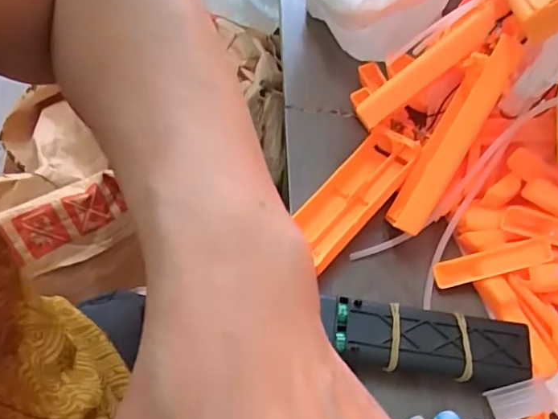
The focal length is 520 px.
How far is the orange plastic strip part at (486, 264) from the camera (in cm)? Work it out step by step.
Endpoints: (434, 278), (551, 246)
Actual size ≈ 6.6 cm
Apparent size = sqrt((551 - 434)^2 + (278 - 246)^2) = 121 px
Depth = focal length * actual size / apparent size = 520 * 6.6 / 121 = 28.4 cm
